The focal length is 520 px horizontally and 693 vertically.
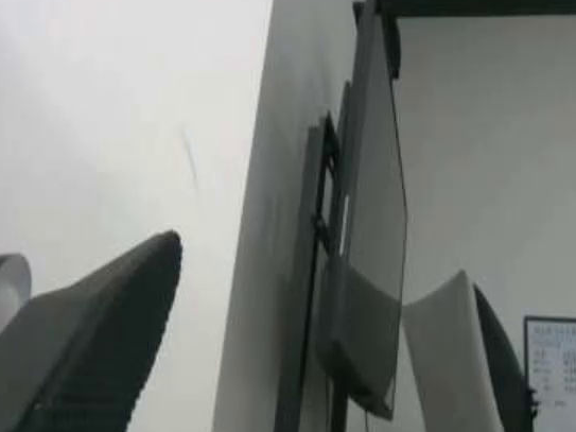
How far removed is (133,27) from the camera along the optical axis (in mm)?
1166

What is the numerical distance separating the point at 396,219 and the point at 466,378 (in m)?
0.559

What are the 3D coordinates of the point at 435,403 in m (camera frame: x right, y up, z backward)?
(0.563, -0.541, -1.913)

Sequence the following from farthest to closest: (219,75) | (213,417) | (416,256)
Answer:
(416,256) → (219,75) → (213,417)

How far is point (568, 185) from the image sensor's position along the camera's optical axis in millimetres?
2780

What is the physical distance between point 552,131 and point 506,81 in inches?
14.09

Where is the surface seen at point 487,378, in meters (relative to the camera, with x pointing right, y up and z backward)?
(0.639, -0.392, -1.586)

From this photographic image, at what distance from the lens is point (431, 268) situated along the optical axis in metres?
2.897

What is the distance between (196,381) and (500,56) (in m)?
2.774

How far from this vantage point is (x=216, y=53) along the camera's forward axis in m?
1.089

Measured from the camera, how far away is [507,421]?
1663mm

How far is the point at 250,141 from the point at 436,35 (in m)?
2.554

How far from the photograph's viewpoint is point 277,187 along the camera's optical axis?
1.147 metres

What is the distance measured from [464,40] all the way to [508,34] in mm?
273

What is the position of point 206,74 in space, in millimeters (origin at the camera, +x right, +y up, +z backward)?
(-162, 212, -1083)

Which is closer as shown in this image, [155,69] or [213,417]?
[213,417]

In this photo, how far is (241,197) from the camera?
3.237ft

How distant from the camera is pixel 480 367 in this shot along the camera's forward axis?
159.6 centimetres

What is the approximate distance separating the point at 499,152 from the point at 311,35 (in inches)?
78.23

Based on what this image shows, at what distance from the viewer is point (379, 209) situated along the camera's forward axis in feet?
3.852

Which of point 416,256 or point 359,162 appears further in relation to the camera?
point 416,256

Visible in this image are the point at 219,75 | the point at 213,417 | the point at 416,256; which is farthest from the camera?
the point at 416,256
